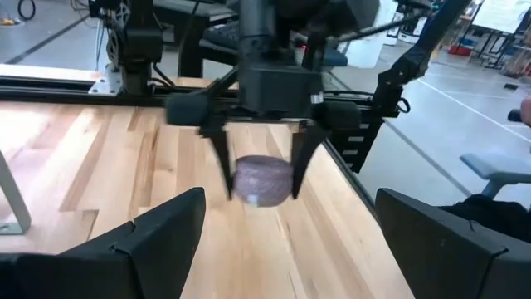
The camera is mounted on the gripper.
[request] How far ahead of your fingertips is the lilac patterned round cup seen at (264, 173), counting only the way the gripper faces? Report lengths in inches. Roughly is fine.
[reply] 5
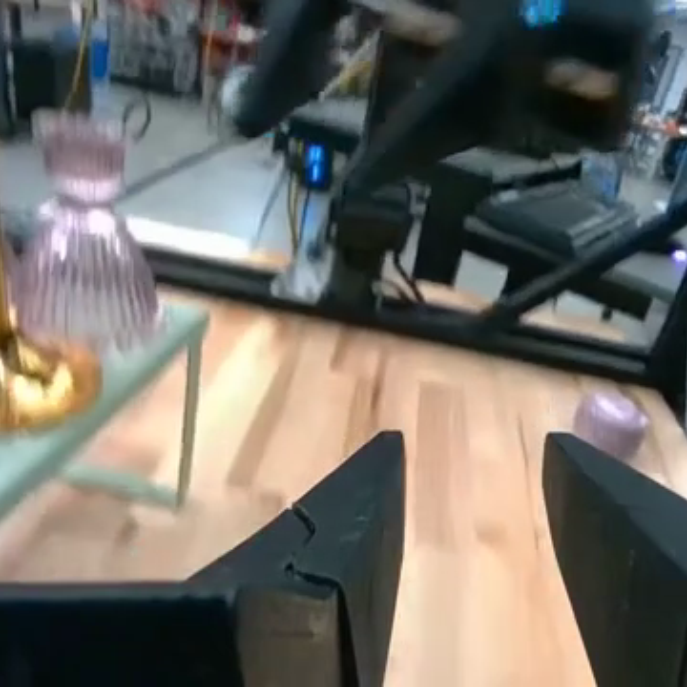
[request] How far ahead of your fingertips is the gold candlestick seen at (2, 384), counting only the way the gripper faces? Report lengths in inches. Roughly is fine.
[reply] 4
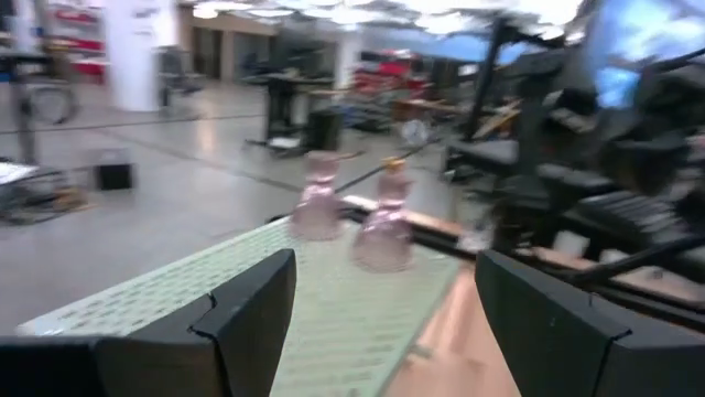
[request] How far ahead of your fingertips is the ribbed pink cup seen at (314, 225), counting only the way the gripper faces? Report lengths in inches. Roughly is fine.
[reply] 11
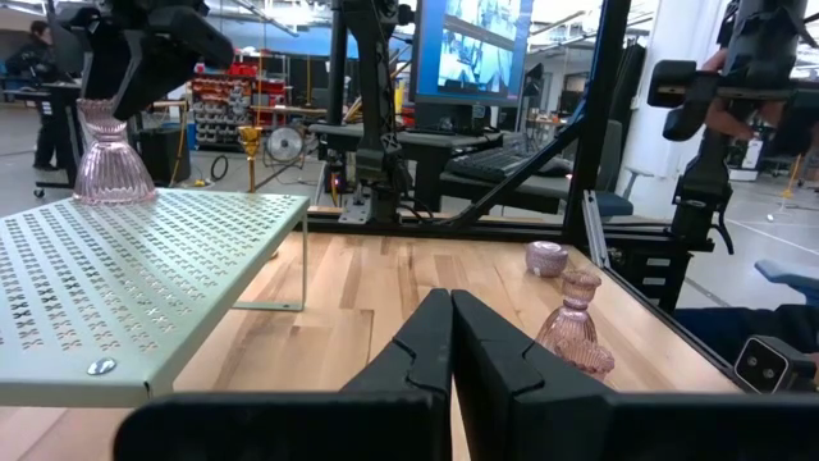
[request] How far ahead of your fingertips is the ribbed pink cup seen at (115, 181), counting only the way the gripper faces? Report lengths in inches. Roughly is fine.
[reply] 9
